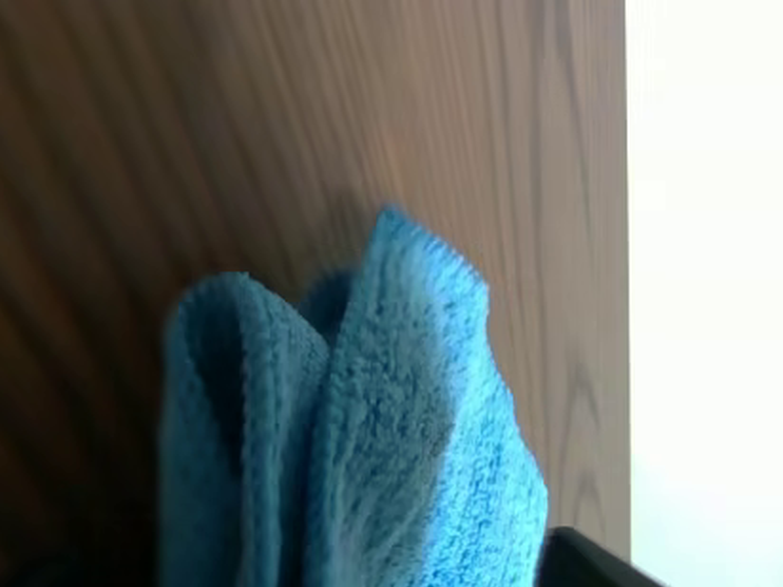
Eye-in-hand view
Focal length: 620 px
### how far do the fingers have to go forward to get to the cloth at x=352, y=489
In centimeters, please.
Approx. 1.1 cm.

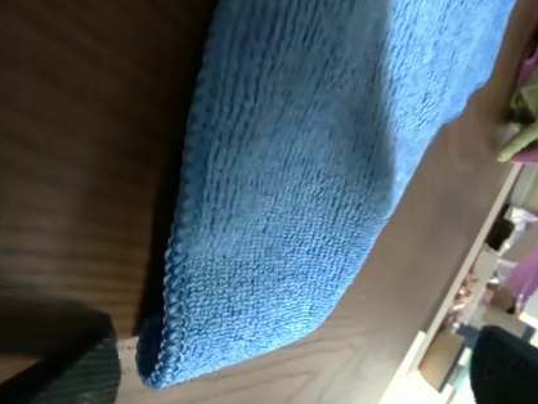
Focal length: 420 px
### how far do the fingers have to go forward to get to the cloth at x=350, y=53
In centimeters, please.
Approx. 3.1 cm.

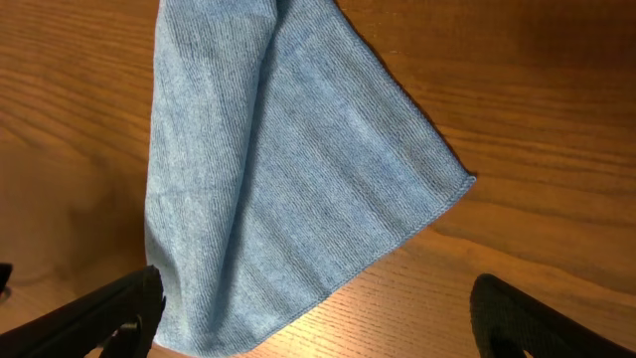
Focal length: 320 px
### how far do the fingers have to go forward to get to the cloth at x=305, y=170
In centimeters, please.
Approx. 14.0 cm.

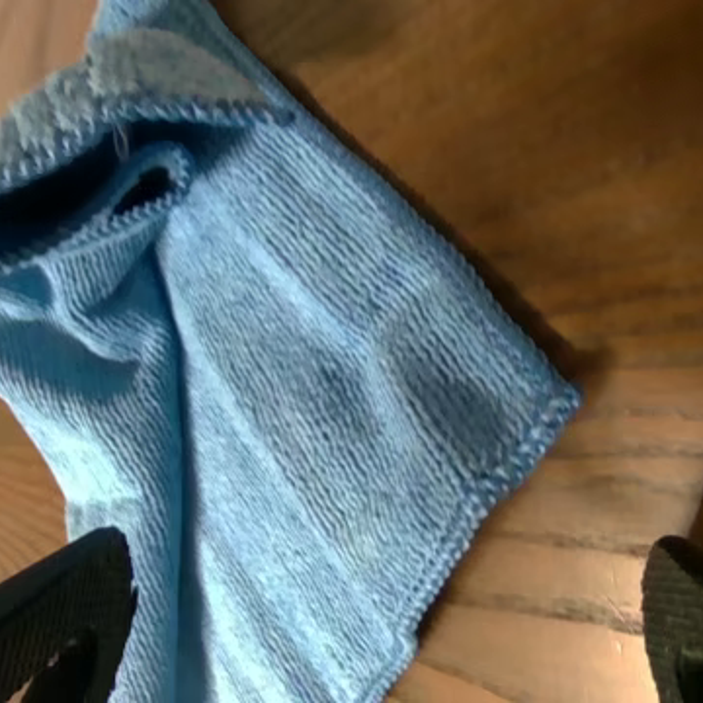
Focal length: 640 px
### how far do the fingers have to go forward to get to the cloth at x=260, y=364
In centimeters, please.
Approx. 7.7 cm.

